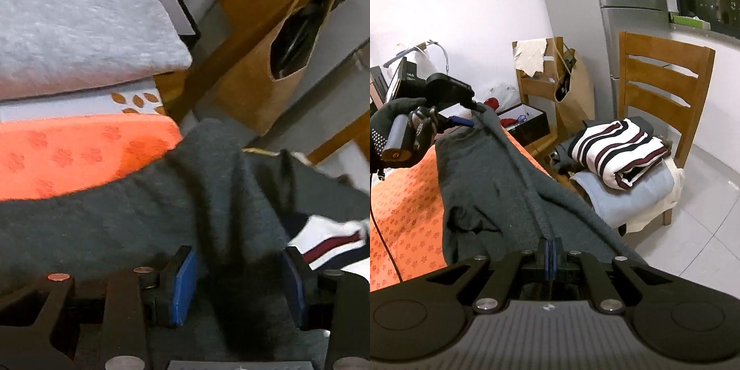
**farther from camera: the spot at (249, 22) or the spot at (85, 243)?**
spot at (249, 22)

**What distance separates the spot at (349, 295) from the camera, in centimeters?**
8.5

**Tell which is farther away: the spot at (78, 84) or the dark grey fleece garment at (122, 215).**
spot at (78, 84)

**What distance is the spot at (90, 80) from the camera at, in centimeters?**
21.2

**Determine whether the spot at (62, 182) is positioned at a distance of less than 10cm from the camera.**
Nope.

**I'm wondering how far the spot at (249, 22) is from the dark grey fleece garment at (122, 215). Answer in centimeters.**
60.8

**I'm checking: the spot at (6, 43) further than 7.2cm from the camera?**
Yep.

